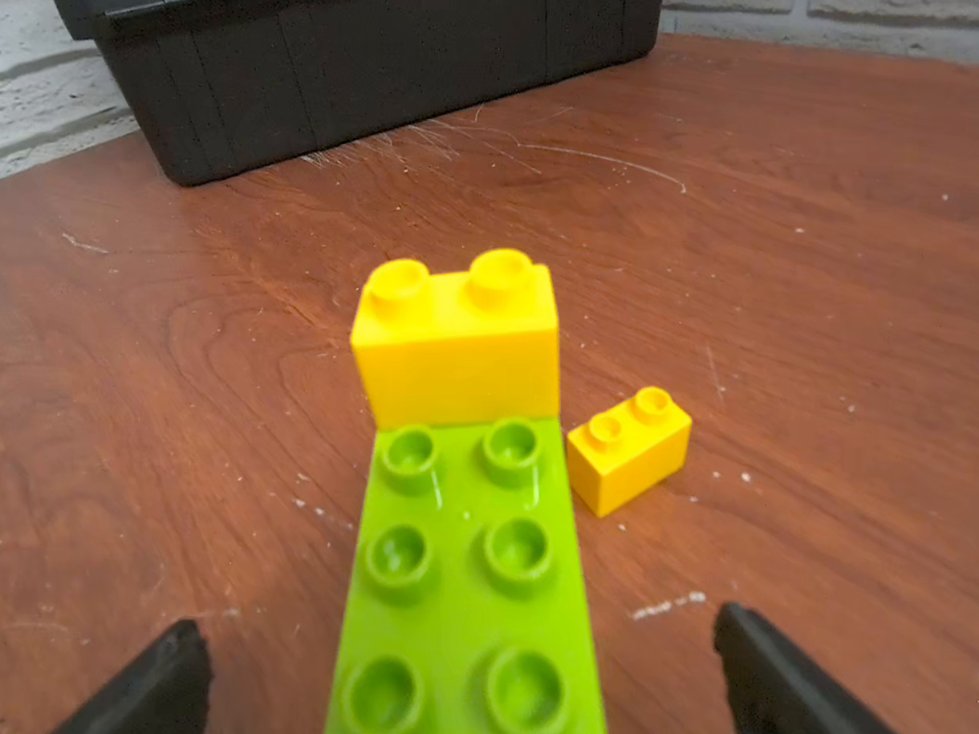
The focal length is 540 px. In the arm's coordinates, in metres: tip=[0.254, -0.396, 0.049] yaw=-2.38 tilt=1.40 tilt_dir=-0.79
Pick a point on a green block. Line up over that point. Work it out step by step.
Green block: at (468, 703)
Where the gripper would land: (469, 632)
Error right in the picture ~ 0.002 m
Error up in the picture ~ -0.017 m
Picture right, in the arm's axes = (cos(yaw), sin(yaw)) = (cos(-2.38), sin(-2.38)) = (-0.724, -0.690)
Picture up, in the arm's axes = (-sin(yaw), cos(yaw)) = (0.690, -0.724)
Move = error right * picture right + error up * picture up = 0.002 * (-0.724, -0.690) + (-0.017) * (0.690, -0.724) = (-0.013, 0.011) m
New position = tip + move = (0.254, -0.396) + (-0.013, 0.011) = (0.241, -0.385) m
Length of the move = sqrt((-0.013)**2 + 0.011**2) = 0.017 m
Lined up before the move (within 0.02 m)? 0.017 < 0.02, so yes
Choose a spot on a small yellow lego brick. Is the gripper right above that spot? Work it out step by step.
Small yellow lego brick: at (628, 446)
Where the gripper would land: (469, 632)
Error right in the picture ~ 0.041 m
Error up in the picture ~ 0.050 m
Picture right, in the arm's axes = (cos(yaw), sin(yaw)) = (cos(-2.38), sin(-2.38)) = (-0.724, -0.690)
Picture up, in the arm's axes = (-sin(yaw), cos(yaw)) = (0.690, -0.724)
Move = error right * picture right + error up * picture up = 0.041 * (-0.724, -0.690) + 0.050 * (0.690, -0.724) = (0.005, -0.064) m
New position = tip + move = (0.254, -0.396) + (0.005, -0.064) = (0.259, -0.460) m
Length of the move = sqrt(0.005**2 + (-0.064)**2) = 0.064 m
Lined up (within 0.02 m)? 0.064 >= 0.02, so no
